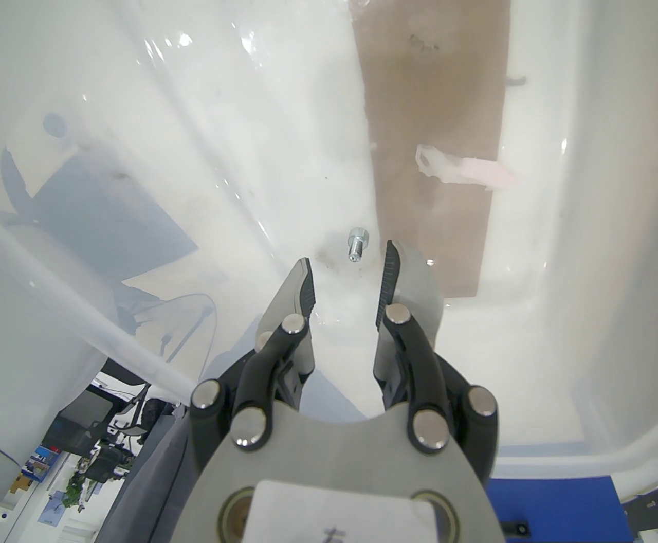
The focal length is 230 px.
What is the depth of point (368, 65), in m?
0.09
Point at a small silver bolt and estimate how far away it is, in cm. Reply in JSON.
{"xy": [354, 242], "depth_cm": 14.4}
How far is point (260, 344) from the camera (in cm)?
8.1
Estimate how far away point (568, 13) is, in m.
0.08
